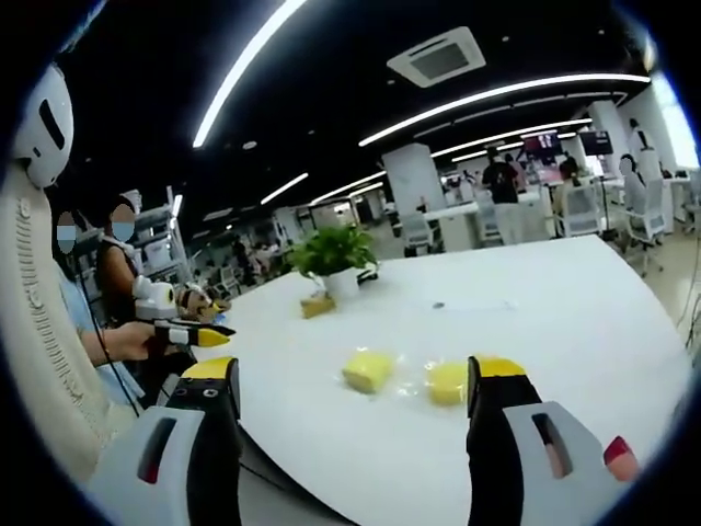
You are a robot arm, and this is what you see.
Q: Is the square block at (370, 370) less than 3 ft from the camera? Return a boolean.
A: true
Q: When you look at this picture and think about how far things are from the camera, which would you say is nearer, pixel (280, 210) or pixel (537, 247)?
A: pixel (537, 247)
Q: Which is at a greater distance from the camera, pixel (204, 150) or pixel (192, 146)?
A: pixel (204, 150)
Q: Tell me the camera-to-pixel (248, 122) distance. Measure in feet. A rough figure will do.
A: 8
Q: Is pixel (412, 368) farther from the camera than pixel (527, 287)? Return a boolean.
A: false
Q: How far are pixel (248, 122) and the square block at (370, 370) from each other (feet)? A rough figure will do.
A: 11
